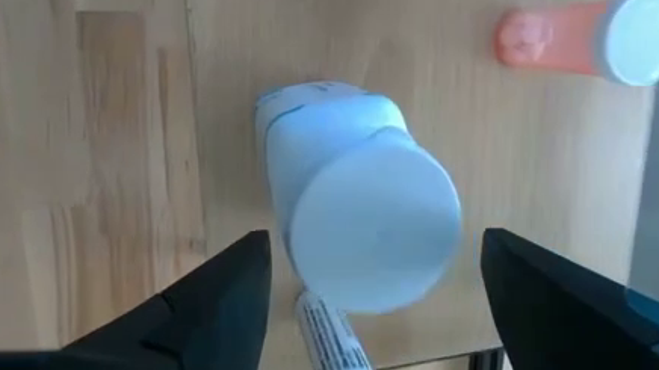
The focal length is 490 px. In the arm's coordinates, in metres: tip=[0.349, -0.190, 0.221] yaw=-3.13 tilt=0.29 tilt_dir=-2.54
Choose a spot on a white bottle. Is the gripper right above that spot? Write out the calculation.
White bottle: at (358, 219)
Where the gripper would land: (385, 249)
Gap right in the picture ~ -0.008 m
Gap up in the picture ~ 0.009 m
Picture right, in the arm's axes = (cos(yaw), sin(yaw)) = (cos(-3.13), sin(-3.13)) = (-1.000, -0.012)
Picture up, in the arm's axes = (-sin(yaw), cos(yaw)) = (0.012, -1.000)
Move = gap right * picture right + gap up * picture up = -0.008 * (-1.000, -0.012) + 0.009 * (0.012, -1.000) = (0.008, -0.009) m
Goal = tip + move = (0.349, -0.190) + (0.008, -0.009) = (0.357, -0.199) m
Distance to move = sqrt(0.008**2 + (-0.009)**2) = 0.012 m
Lined up (within 0.02 m)? 0.012 < 0.02, so yes
